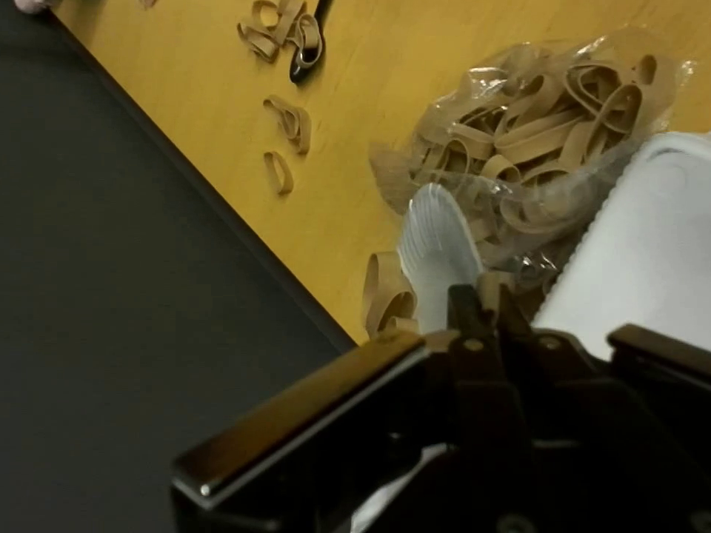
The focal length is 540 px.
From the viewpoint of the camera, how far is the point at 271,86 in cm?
63.4

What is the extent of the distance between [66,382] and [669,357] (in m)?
0.48

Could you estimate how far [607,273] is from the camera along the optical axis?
24.8 centimetres

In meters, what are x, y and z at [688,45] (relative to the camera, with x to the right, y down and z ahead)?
(0.221, -0.147, 0.348)

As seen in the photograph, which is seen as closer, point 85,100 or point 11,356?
point 11,356

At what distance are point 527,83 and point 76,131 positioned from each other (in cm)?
66.0

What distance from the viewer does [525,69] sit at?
0.32m

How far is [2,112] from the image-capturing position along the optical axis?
0.73 metres

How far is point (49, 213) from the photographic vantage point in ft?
2.04

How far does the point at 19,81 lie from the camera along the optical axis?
0.80 metres

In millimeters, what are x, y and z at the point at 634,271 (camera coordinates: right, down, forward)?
(128, 2, 242)

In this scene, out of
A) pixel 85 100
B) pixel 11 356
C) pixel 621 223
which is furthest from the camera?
pixel 85 100

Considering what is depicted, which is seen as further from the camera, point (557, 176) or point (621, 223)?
point (557, 176)

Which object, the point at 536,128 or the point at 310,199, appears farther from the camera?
the point at 310,199

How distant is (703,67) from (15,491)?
1.789 feet

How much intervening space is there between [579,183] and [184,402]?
38.0 cm

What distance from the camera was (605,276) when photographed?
0.25 metres

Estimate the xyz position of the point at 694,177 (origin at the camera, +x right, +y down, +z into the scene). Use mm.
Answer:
(143, -38, 222)

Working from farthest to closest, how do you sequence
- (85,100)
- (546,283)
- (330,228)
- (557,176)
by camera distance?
(85,100), (330,228), (546,283), (557,176)

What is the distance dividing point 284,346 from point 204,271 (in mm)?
133

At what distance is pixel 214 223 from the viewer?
2.329 ft

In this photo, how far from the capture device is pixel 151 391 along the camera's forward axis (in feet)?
1.61

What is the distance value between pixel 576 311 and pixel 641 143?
0.09 metres
